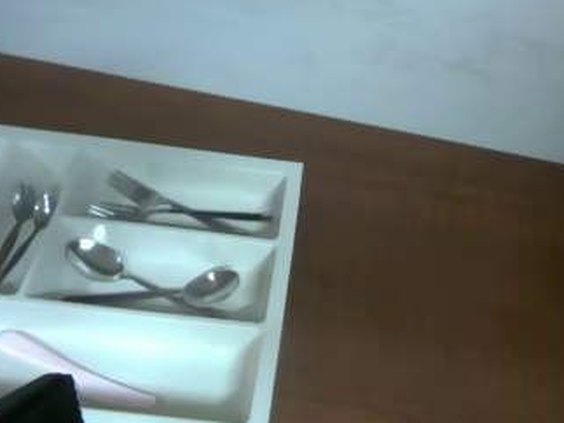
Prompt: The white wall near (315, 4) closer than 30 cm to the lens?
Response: No

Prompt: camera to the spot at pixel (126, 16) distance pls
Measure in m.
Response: About 0.767 m.

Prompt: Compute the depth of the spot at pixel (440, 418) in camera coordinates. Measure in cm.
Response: Looks like 57.3 cm.

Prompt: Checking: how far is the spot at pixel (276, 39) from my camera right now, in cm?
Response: 73.7 cm or so.

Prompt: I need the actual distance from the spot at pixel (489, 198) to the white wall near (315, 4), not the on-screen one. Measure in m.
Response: Roughly 0.343 m.

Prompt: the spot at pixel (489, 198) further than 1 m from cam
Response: No

